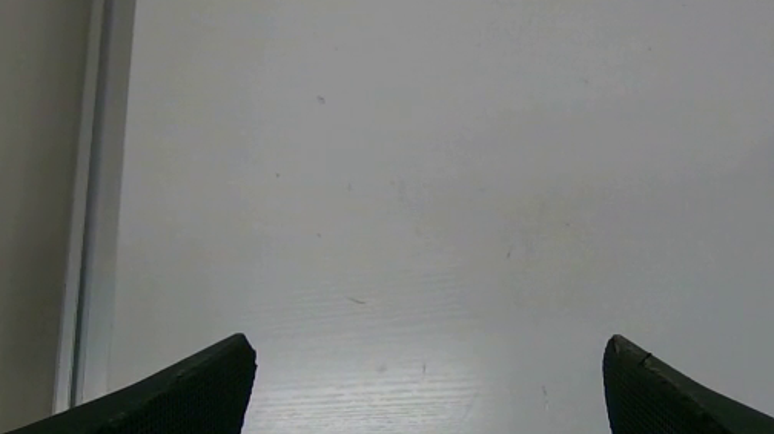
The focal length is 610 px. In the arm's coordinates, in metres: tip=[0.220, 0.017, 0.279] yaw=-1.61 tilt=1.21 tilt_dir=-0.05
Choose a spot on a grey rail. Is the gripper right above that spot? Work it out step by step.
Grey rail: at (100, 151)
Spot straight below the gripper: (434, 430)
Offset right in the picture ~ -0.270 m
Offset up in the picture ~ 0.216 m
Picture right, in the arm's axes = (cos(yaw), sin(yaw)) = (cos(-1.61), sin(-1.61)) = (-0.039, -0.999)
Picture up, in the arm's axes = (-sin(yaw), cos(yaw)) = (0.999, -0.039)
Move = offset right * picture right + offset up * picture up = -0.270 * (-0.039, -0.999) + 0.216 * (0.999, -0.039) = (0.226, 0.261) m
Target = tip + move = (0.220, 0.017) + (0.226, 0.261) = (0.446, 0.278) m
Length of the move = sqrt(0.226**2 + 0.261**2) = 0.345 m
Lined up (within 0.02 m)? 0.345 >= 0.02, so no
